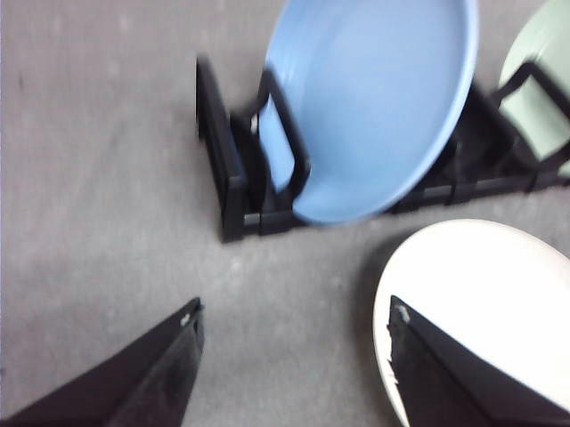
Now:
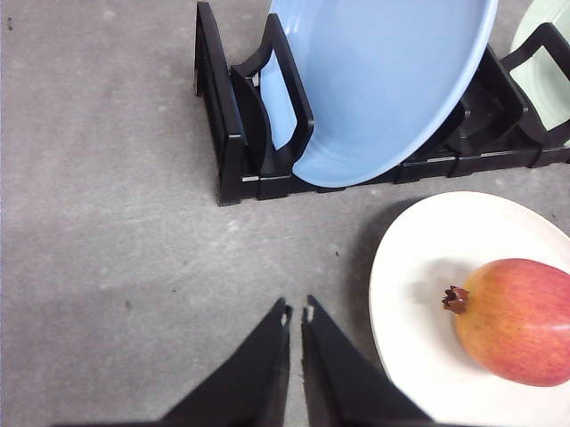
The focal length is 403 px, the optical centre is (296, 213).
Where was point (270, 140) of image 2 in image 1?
[269, 179]
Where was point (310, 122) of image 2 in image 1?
[307, 162]
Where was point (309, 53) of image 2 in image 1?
[305, 96]
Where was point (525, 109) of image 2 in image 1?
[518, 138]
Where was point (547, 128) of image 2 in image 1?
[541, 154]
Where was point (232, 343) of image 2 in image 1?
[238, 382]
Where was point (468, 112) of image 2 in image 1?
[460, 145]
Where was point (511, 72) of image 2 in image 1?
[502, 103]
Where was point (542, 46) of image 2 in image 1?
[531, 76]
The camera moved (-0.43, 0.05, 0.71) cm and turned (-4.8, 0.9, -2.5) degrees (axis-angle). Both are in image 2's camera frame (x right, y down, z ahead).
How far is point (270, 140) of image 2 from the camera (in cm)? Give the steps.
Match in image 1: (269, 179)
Lens distortion: small
Corrected for the turn = (269, 179) rotated by (4.8, -0.9, 2.5) degrees = (265, 143)
Parallax in x = 265 - 270 = -5 px, too small to triangulate
Depth by eye ≈ 30.8 cm
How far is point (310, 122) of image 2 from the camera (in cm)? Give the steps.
Match in image 1: (307, 162)
Lens distortion: small
Corrected for the turn = (307, 162) rotated by (4.8, -0.9, 2.5) degrees = (304, 128)
Parallax in x = 304 - 310 = -6 px, too small to triangulate
Depth by eye ≈ 26.0 cm
